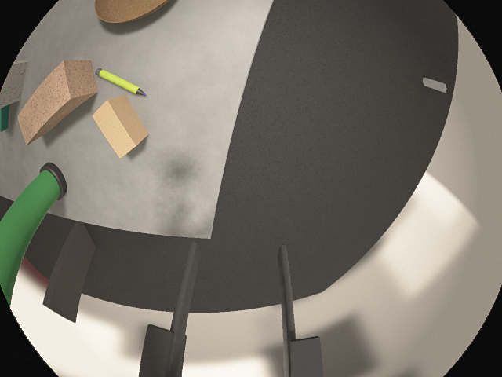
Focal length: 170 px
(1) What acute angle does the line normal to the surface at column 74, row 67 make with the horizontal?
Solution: 0°.
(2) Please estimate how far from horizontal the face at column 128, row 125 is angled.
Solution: 89°.
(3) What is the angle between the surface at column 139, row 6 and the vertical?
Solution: 90°.
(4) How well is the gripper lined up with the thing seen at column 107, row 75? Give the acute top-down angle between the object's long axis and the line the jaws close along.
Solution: 38°.
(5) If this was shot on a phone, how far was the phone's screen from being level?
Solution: 38°.
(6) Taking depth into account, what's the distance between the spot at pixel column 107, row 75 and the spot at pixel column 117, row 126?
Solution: 3.7 in.
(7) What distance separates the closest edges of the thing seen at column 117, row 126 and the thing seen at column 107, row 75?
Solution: 0.4 in.
